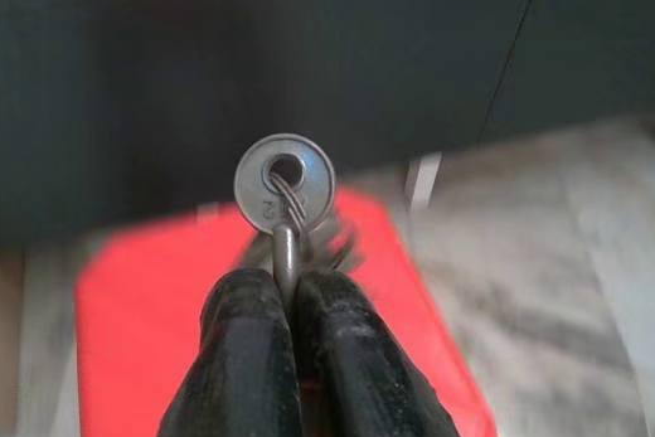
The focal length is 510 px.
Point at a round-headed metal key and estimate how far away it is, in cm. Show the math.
Location: (294, 158)
Edge pixels: (235, 188), (334, 176)
Span in the image = sqrt((334 - 235)^2 + (188 - 176)^2) = 100 px
Real span ≈ 2.2 cm
Depth = focal length * real span / span in the image = 510 * 2.2 / 100 = 11.2 cm
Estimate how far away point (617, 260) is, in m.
0.914
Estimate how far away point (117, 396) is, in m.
0.354
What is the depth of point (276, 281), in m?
0.098
